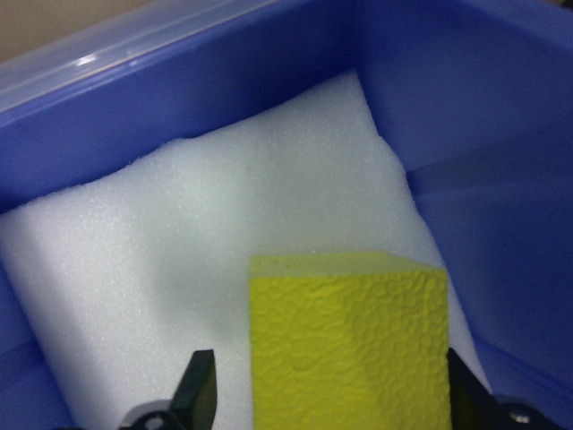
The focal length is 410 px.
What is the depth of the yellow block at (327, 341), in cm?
12.1
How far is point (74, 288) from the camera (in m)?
0.17
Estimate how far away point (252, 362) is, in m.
0.12
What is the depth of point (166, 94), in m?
0.15
